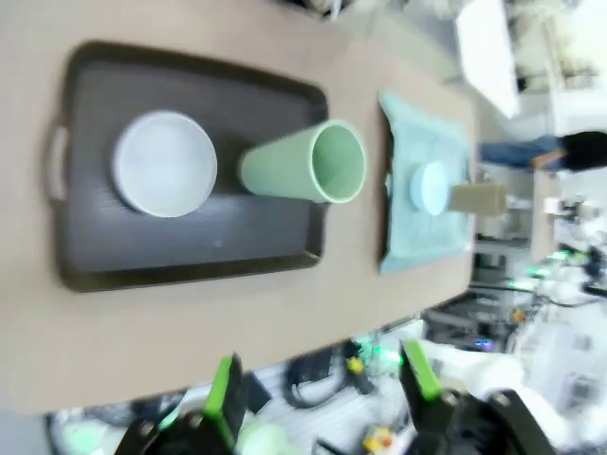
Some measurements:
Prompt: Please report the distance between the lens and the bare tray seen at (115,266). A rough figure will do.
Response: About 0.38 metres

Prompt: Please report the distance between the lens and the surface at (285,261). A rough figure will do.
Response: About 0.58 metres

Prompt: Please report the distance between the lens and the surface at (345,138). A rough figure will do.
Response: About 0.40 metres

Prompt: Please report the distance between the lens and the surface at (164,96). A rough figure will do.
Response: About 0.40 metres

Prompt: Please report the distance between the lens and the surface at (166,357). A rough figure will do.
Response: About 0.44 metres

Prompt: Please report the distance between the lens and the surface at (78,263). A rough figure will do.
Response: About 0.34 metres

